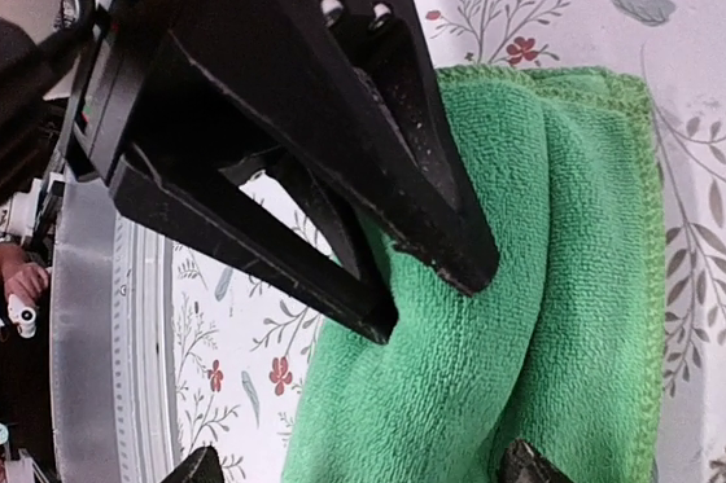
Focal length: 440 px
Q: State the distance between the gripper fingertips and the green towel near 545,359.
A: 5.2 cm.
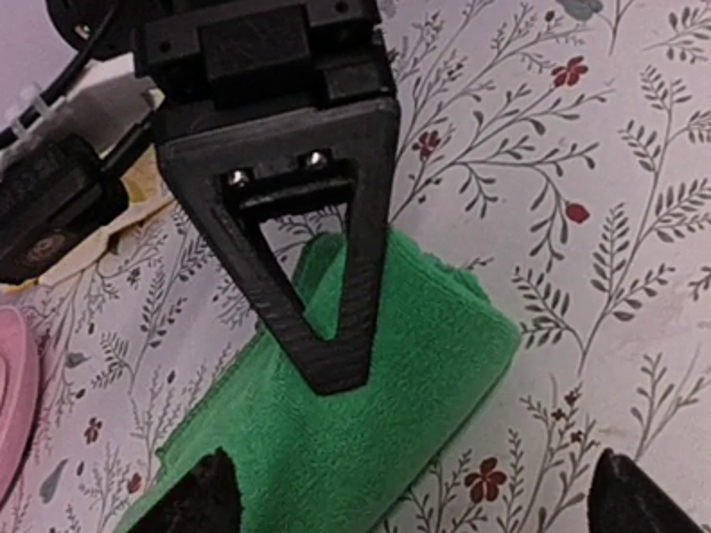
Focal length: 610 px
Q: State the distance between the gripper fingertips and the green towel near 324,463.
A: 7.3 cm.
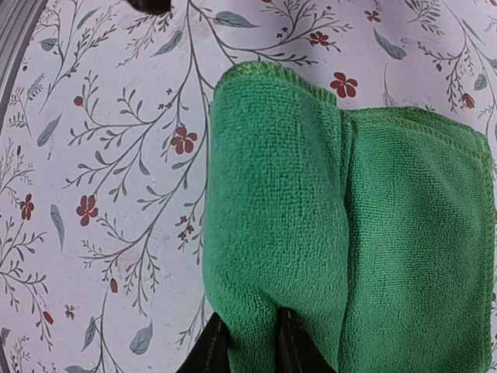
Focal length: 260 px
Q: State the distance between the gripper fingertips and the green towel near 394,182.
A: 8.8 cm.
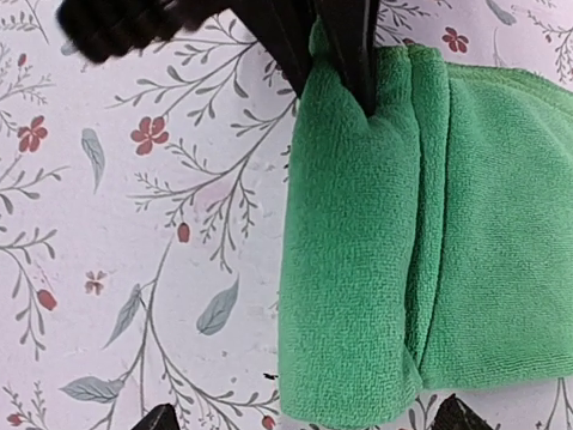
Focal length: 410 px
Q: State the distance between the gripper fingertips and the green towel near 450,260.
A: 8.9 cm.
